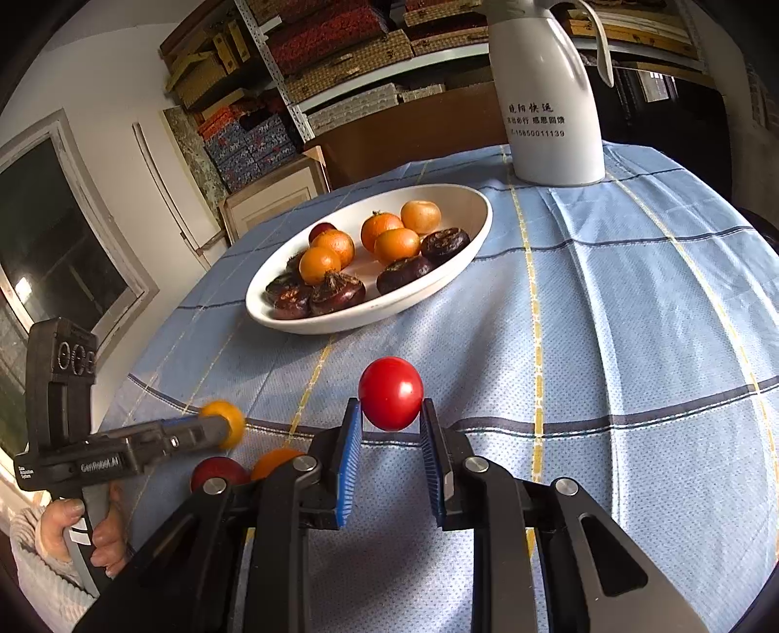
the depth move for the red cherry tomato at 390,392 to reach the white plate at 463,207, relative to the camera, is farther
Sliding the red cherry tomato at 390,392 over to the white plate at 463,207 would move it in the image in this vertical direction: up.
